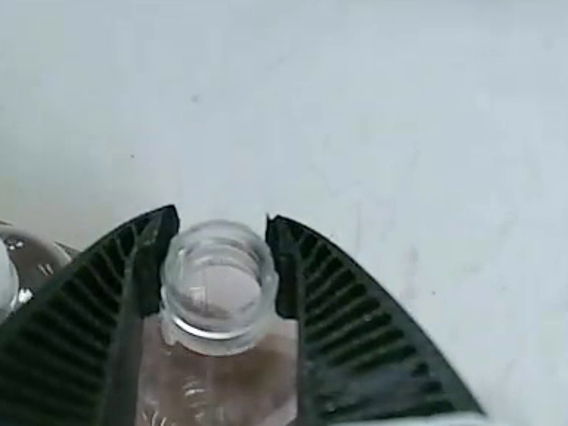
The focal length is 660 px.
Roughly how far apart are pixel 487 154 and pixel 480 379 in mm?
96

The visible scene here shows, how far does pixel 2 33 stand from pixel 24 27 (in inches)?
0.40

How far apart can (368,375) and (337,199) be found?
182mm

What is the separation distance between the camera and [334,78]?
0.301 m

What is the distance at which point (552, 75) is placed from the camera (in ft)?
1.028

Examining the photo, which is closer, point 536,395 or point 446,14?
point 536,395

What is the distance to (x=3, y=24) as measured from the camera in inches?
11.68

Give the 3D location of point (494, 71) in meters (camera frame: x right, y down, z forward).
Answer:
(0.097, -0.066, 0.311)

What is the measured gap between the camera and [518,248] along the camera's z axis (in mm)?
272

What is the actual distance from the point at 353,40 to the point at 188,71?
0.080 m

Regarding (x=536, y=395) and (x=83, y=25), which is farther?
(x=83, y=25)

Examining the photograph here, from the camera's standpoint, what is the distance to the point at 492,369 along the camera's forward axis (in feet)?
0.819

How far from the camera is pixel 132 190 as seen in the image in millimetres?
266

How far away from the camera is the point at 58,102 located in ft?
0.922

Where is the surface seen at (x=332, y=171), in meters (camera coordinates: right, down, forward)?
(0.020, -0.017, 0.279)

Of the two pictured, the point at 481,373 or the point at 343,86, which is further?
the point at 343,86

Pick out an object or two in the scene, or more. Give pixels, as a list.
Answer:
- uncapped bottle (219, 295)

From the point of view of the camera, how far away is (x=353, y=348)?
10.0 cm
